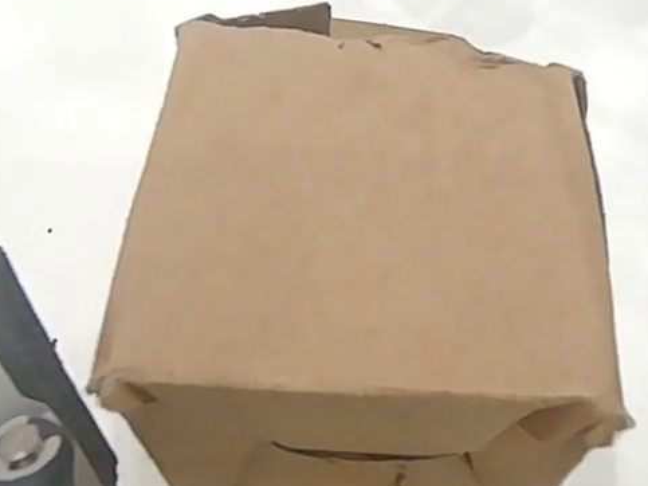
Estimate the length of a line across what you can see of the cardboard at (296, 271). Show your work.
True span ≈ 7.3 cm
Opposite edges: (118, 261), (610, 289)
Span in the image = √((610 − 118)² + (289 − 261)²) = 493 px
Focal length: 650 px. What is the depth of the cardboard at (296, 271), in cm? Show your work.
Depth = focal length × true span ÷ span in the image = 650 × 7.3 ÷ 493 = 9.6 cm
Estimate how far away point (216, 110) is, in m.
0.108
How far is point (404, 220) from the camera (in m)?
0.096
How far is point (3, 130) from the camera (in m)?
0.210
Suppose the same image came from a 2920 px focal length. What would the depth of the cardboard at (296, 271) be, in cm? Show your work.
Depth = focal length × true span ÷ span in the image = 2920 × 7.3 ÷ 493 = 43.2 cm
